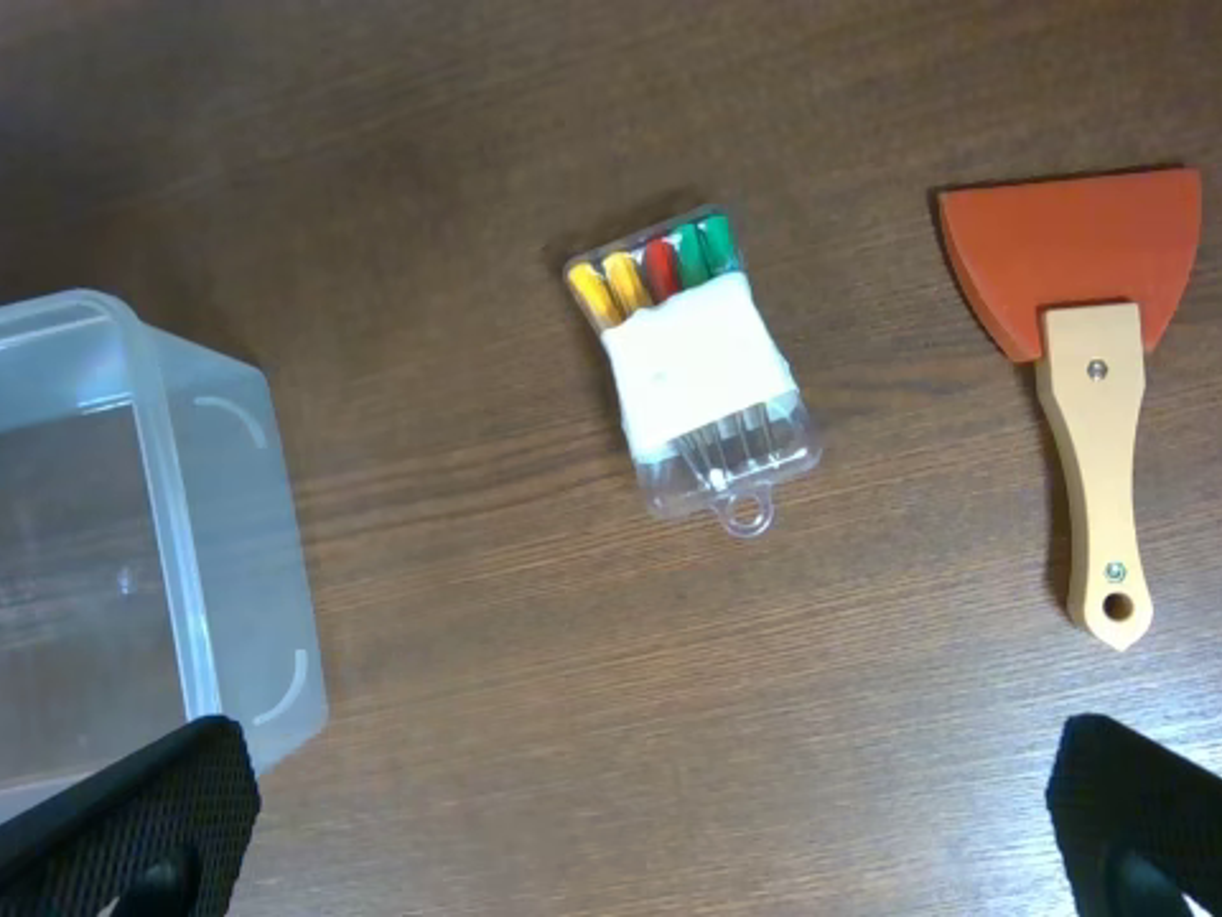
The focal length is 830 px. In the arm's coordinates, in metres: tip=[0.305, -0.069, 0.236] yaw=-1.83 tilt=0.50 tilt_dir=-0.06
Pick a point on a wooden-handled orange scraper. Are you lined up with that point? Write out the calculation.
Wooden-handled orange scraper: pixel (1067, 250)
Spot straight below the gripper: (706, 576)
Gap right in the picture ~ 0.141 m
Gap up in the picture ~ 0.128 m
Picture right, in the arm's axes = (cos(yaw), sin(yaw)) = (cos(-1.83), sin(-1.83)) = (-0.256, -0.967)
Picture up, in the arm's axes = (-sin(yaw), cos(yaw)) = (0.967, -0.256)
Move = gap right * picture right + gap up * picture up = 0.141 * (-0.256, -0.967) + 0.128 * (0.967, -0.256) = (0.088, -0.169) m
Goal = tip + move = (0.305, -0.069) + (0.088, -0.169) = (0.393, -0.238) m
Distance to move = sqrt(0.088**2 + (-0.169)**2) = 0.191 m
Lined up (within 0.02 m)? 0.191 >= 0.02, so no
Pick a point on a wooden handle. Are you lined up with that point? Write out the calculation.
Wooden handle: pixel (1090, 368)
Spot straight below the gripper: (706, 576)
Gap right in the picture ~ 0.146 m
Gap up in the picture ~ 0.081 m
Picture right, in the arm's axes = (cos(yaw), sin(yaw)) = (cos(-1.83), sin(-1.83)) = (-0.256, -0.967)
Picture up, in the arm's axes = (-sin(yaw), cos(yaw)) = (0.967, -0.256)
Move = gap right * picture right + gap up * picture up = 0.146 * (-0.256, -0.967) + 0.081 * (0.967, -0.256) = (0.041, -0.162) m
Goal = tip + move = (0.305, -0.069) + (0.041, -0.162) = (0.346, -0.231) m
Distance to move = sqrt(0.041**2 + (-0.162)**2) = 0.167 m
Lined up (within 0.02 m)? 0.167 >= 0.02, so no
